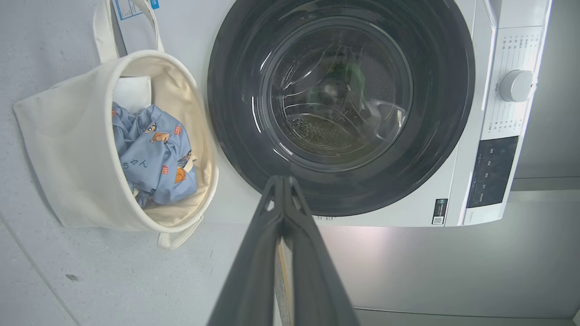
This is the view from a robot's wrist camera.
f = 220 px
> camera to the spot at (x=356, y=35) distance pls
411 millimetres.
> Can you measure the spot at (x=277, y=156) to the spot at (x=374, y=94)?
238 millimetres.
> Depth of the spot at (x=320, y=209) from the viewer?
503 millimetres.
> Which would the camera see as farther away: the spot at (x=265, y=138) or the spot at (x=399, y=31)?
The spot at (x=265, y=138).
